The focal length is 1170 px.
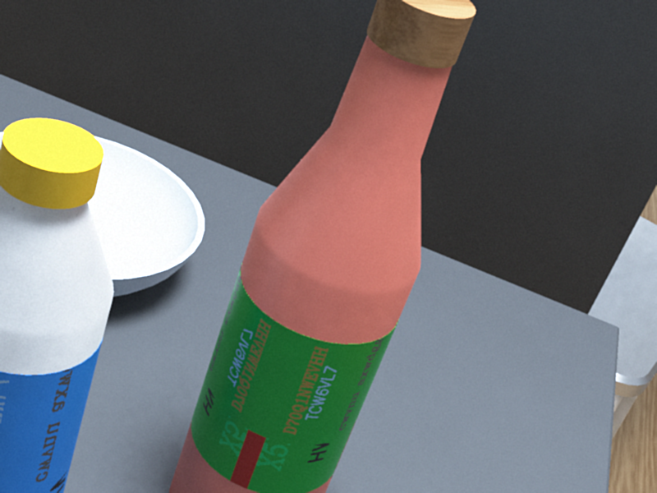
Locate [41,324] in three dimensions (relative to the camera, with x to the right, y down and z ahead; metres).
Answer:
(-0.087, 0.024, 0.354)

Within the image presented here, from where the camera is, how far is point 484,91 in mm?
816

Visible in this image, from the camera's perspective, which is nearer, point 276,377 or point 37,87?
point 276,377

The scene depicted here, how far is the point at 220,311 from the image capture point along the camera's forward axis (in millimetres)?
586

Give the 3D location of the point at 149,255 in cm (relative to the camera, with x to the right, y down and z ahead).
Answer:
(-9.1, 0.4, 59.4)

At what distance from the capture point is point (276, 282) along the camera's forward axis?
392 millimetres

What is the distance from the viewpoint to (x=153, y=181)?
0.62 metres

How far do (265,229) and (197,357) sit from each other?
0.17 meters

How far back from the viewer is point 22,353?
35.7 cm

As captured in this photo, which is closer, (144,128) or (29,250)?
(29,250)

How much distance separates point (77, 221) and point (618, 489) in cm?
168.8

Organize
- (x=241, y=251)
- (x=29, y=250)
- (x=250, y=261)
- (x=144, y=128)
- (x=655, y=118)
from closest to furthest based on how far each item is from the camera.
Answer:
(x=29, y=250), (x=250, y=261), (x=241, y=251), (x=655, y=118), (x=144, y=128)

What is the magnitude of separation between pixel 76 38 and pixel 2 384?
1.831 feet

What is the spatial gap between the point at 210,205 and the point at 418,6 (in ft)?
1.09

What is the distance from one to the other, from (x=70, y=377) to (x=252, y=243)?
0.08 metres

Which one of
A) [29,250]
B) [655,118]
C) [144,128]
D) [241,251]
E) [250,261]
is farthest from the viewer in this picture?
[144,128]

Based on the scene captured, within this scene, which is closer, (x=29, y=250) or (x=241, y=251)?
(x=29, y=250)

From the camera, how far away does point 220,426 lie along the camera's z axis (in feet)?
1.41

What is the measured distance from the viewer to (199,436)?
0.44 metres

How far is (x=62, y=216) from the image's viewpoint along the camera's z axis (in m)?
0.35

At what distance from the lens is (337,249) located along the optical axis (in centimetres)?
38.1

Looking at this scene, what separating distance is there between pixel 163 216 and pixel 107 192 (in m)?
0.04

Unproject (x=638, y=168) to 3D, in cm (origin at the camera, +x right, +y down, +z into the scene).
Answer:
(21.6, -5.4, 81.4)
